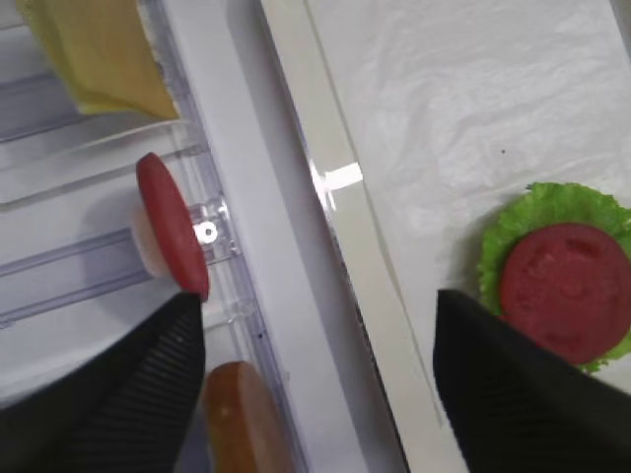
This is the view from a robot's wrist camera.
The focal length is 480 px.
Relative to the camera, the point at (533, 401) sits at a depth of 3in.
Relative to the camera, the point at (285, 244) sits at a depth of 12in.
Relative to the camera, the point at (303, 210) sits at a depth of 12in.
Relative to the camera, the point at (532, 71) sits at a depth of 13in.
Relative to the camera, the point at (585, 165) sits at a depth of 13in.
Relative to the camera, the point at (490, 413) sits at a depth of 3in.
